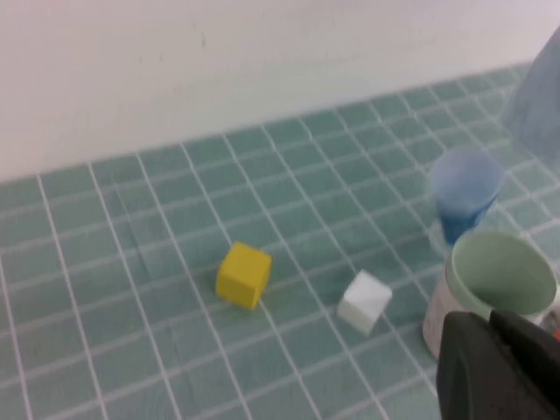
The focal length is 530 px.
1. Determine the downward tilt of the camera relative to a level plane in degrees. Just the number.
48
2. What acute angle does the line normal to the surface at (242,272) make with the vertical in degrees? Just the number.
2
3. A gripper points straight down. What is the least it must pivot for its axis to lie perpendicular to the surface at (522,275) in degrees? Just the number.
84
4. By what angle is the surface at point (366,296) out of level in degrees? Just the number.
2
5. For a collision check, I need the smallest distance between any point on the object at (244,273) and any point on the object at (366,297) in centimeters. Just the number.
6.4
